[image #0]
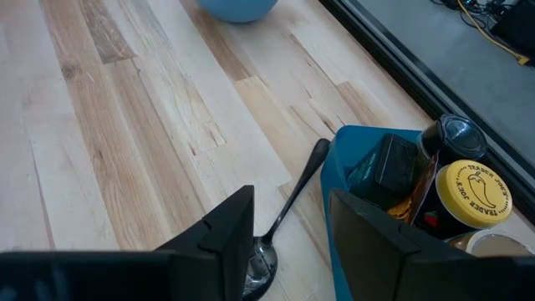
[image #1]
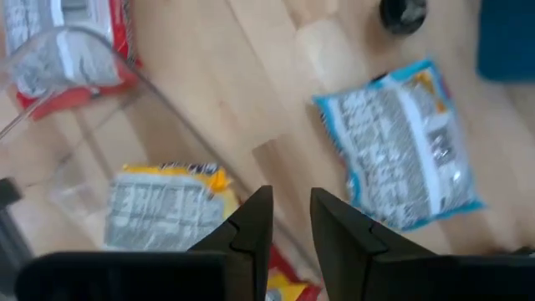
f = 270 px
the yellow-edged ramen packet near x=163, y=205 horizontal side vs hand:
left
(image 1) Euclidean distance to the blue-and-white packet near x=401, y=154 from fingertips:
5.7 inches
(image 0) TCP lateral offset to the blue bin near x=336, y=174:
right: 2.0 inches
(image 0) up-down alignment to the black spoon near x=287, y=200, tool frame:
down: 3.5 inches
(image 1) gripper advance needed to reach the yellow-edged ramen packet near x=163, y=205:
2.4 inches
